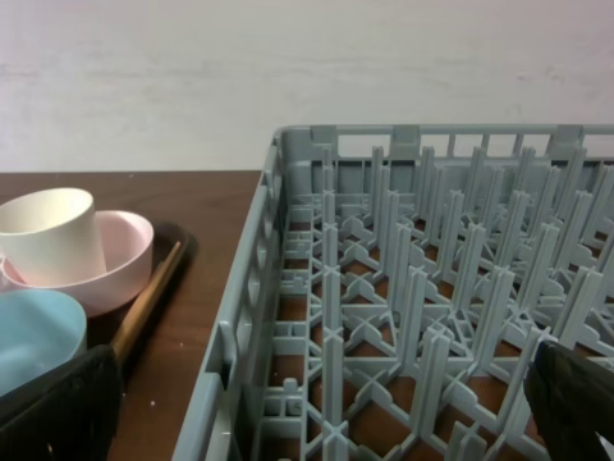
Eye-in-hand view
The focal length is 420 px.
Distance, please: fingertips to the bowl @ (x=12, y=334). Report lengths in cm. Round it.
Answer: approximately 30 cm
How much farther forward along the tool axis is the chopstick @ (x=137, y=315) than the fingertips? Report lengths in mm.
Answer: approximately 195 mm
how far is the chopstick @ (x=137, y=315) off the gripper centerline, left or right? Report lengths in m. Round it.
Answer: left by 0.14 m
